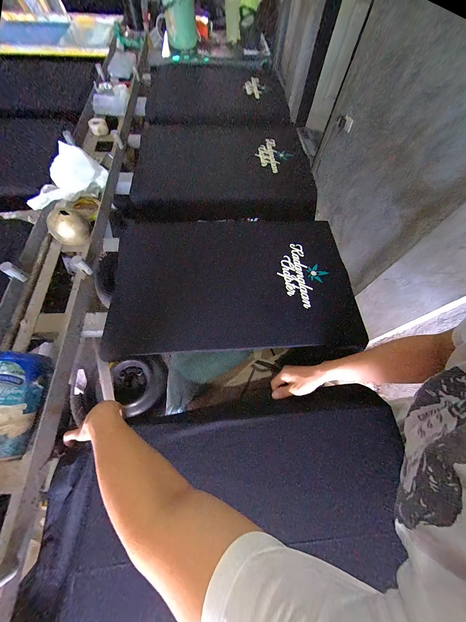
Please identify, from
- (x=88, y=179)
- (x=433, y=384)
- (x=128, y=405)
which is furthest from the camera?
(x=128, y=405)

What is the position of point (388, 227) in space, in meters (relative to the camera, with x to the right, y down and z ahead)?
(0.933, -0.499, 1.272)

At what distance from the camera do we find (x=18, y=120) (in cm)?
76.9

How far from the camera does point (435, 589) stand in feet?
0.461

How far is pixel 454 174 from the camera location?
93.3 centimetres

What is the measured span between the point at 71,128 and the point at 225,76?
97.7 centimetres

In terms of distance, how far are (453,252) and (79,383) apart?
1.656 m

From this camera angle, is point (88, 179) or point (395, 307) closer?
point (88, 179)

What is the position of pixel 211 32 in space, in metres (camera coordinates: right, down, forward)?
(-0.118, -1.536, 1.174)

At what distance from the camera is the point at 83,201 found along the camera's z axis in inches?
25.90

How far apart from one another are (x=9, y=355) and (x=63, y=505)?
29.1 cm

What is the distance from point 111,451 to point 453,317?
1332mm

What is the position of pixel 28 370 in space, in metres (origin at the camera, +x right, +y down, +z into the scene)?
(-0.395, 0.115, 0.410)

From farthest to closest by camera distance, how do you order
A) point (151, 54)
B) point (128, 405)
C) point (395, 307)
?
point (151, 54), point (395, 307), point (128, 405)

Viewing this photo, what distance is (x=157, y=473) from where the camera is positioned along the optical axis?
0.911ft

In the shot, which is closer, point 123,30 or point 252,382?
point 252,382

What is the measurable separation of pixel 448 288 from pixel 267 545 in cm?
116.6

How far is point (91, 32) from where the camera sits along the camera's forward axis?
1275mm

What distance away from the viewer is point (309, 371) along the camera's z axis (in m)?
0.484

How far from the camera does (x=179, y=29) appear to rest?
1.127 meters

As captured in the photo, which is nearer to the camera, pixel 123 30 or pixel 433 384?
pixel 433 384

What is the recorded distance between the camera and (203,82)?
4.284ft

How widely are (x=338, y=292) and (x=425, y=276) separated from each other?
2.566ft
